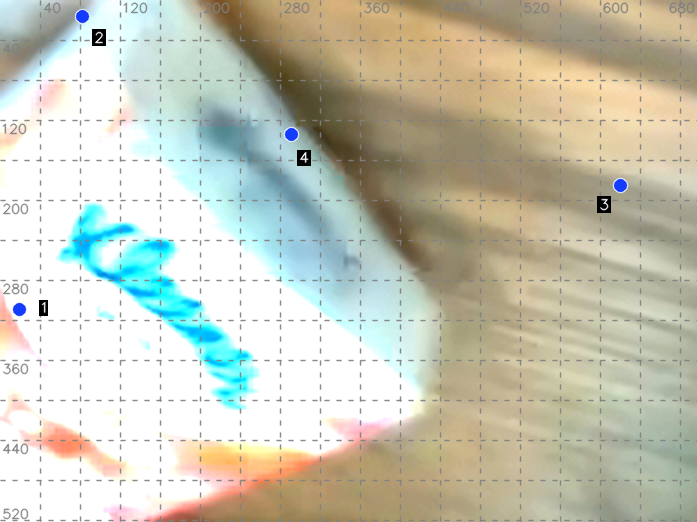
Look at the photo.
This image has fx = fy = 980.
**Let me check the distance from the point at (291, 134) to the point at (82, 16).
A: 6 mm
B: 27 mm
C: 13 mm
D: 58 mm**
B

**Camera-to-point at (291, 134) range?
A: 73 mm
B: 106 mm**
B

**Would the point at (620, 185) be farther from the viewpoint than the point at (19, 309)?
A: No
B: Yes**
B

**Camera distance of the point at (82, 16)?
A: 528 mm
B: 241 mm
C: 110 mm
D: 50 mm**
C

